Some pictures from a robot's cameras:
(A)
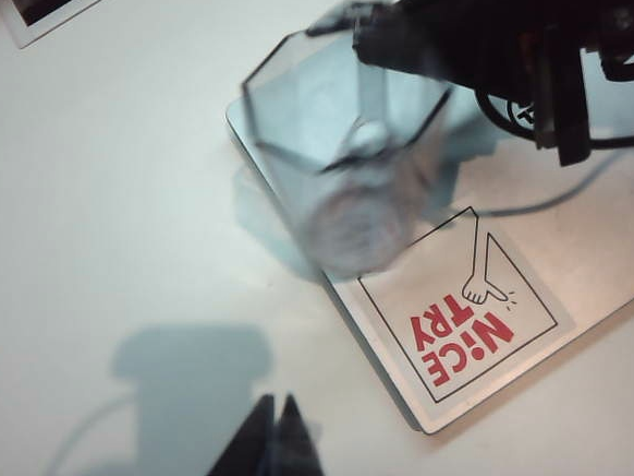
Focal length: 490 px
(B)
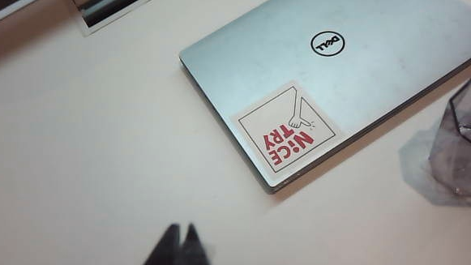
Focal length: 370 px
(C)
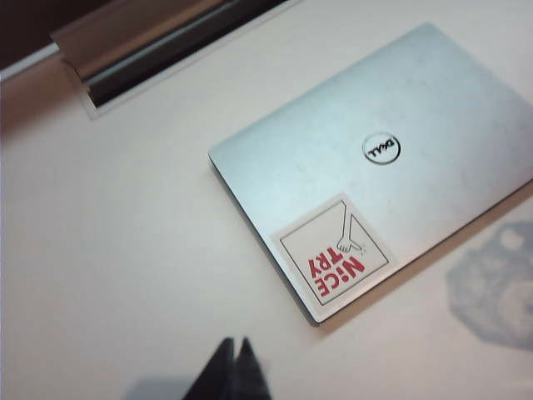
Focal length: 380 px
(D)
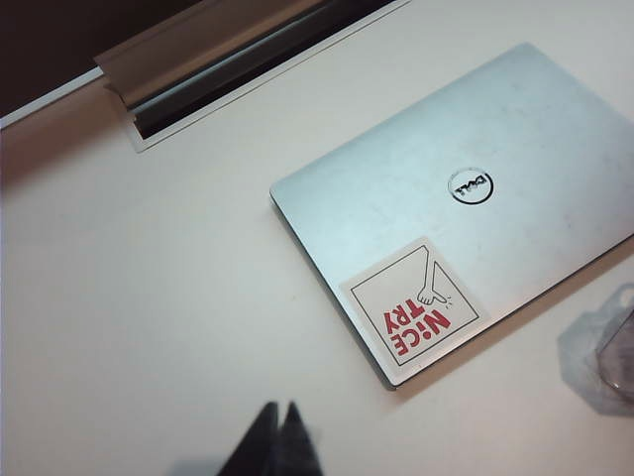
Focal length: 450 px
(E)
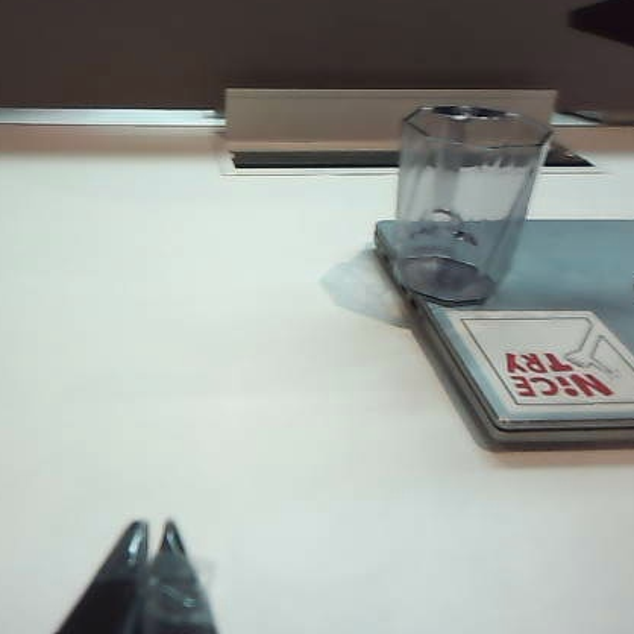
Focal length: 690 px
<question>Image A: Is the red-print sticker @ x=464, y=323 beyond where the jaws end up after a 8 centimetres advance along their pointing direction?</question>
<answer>yes</answer>
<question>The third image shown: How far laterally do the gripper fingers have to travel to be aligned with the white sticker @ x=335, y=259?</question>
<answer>right 6.7 centimetres</answer>
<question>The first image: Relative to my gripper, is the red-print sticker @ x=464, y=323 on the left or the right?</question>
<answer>right</answer>
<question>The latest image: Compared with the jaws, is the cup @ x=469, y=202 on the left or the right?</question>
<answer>right</answer>
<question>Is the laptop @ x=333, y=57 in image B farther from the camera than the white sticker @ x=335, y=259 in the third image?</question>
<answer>yes</answer>
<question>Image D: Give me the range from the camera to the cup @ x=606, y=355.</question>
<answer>35.7 centimetres</answer>
